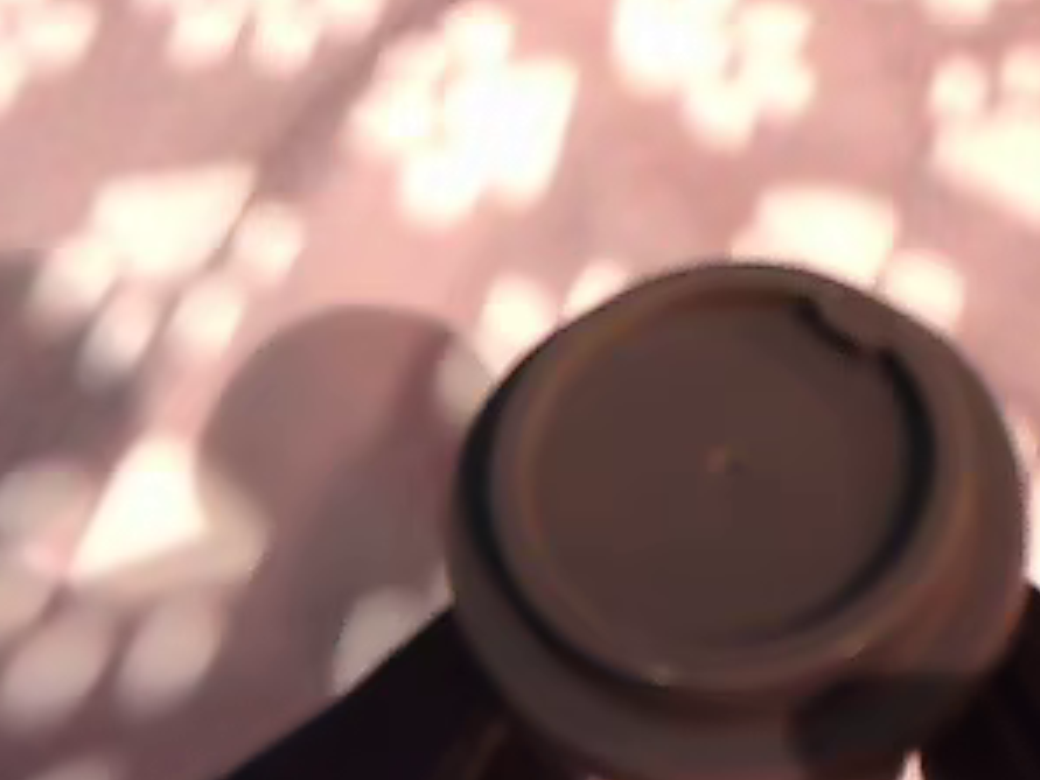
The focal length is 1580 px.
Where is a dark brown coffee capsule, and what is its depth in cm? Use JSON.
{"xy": [744, 505], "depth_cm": 8.8}
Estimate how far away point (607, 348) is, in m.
0.095
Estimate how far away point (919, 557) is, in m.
0.086
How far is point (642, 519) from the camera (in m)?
0.088
